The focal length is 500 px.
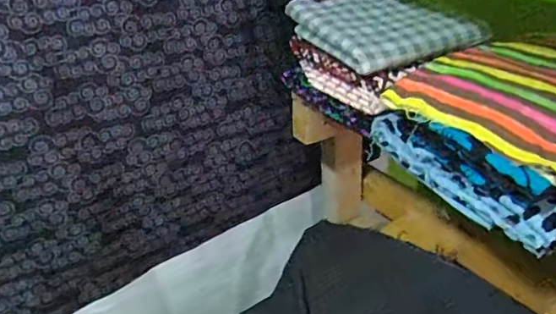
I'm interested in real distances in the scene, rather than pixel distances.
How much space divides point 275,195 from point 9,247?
0.397m

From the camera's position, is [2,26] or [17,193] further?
[17,193]

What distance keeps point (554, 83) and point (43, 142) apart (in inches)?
21.45

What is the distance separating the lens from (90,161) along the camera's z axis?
0.627 meters

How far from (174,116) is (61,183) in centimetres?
16.2

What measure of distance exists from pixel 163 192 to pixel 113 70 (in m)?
0.193

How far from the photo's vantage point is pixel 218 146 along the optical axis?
2.430ft

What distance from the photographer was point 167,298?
0.800 m

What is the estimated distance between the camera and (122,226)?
696 millimetres

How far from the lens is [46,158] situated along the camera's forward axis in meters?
0.591

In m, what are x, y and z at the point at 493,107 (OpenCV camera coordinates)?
(0.194, -0.045, 0.442)

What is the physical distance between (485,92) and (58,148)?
0.472 metres

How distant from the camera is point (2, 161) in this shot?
0.569 meters

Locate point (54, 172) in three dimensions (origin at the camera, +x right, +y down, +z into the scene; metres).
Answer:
(-0.264, 0.018, 0.603)

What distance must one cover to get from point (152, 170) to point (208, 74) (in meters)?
0.151

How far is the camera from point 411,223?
77.4 cm

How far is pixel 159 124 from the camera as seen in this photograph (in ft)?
2.190

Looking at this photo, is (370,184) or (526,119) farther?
(370,184)

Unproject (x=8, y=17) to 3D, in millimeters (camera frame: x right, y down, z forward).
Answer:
(-271, -141, 512)

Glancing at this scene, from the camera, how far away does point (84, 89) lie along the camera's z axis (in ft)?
1.935

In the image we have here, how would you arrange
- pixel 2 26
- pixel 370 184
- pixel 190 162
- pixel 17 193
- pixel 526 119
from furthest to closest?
1. pixel 370 184
2. pixel 190 162
3. pixel 17 193
4. pixel 2 26
5. pixel 526 119

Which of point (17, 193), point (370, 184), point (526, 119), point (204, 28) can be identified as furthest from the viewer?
point (370, 184)

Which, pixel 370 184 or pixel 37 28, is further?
pixel 370 184
